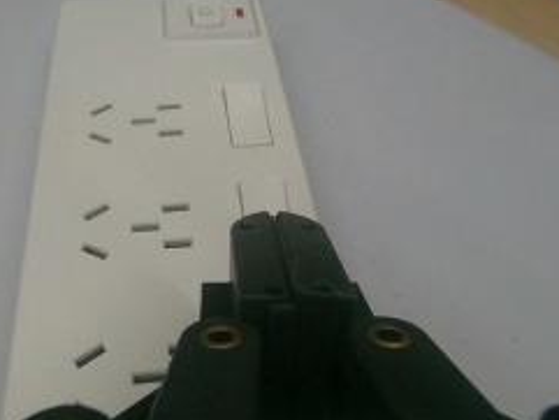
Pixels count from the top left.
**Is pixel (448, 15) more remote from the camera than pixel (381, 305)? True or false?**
True.

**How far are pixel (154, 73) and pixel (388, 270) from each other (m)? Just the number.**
0.110

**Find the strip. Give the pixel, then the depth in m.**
(133, 163), 0.158 m

